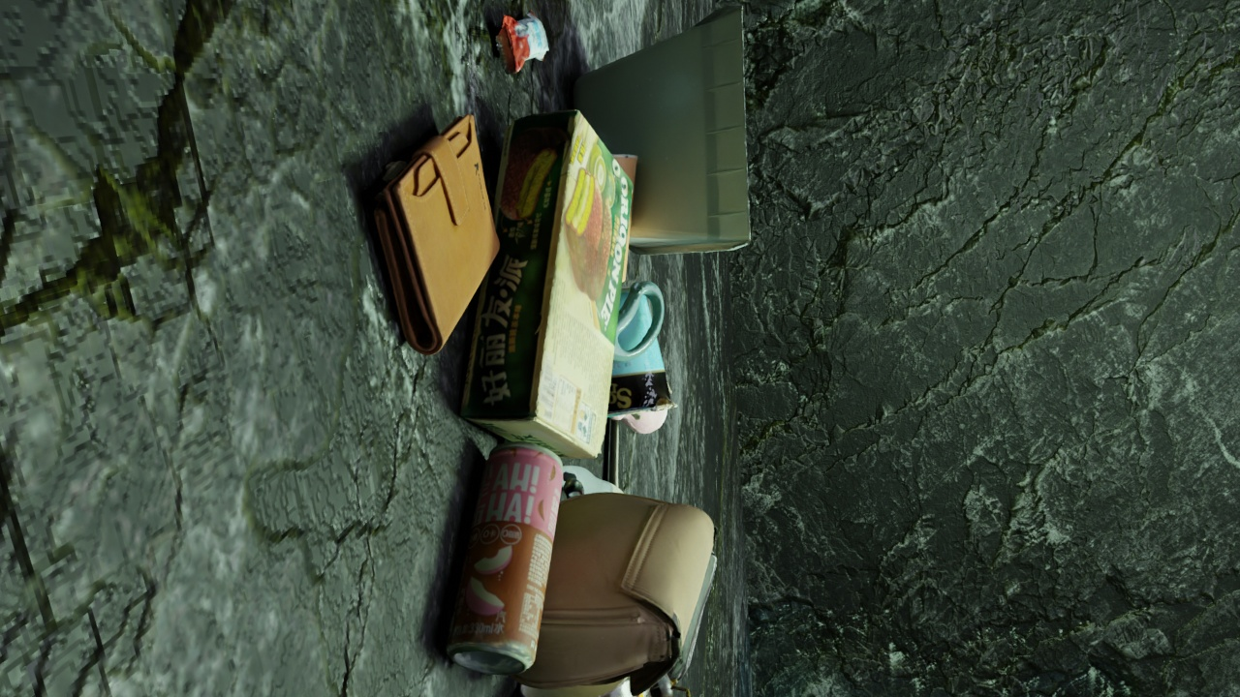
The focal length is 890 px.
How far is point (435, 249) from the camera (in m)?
0.533
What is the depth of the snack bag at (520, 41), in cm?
72.6
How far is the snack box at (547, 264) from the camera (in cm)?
66.9
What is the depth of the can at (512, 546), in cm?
60.1
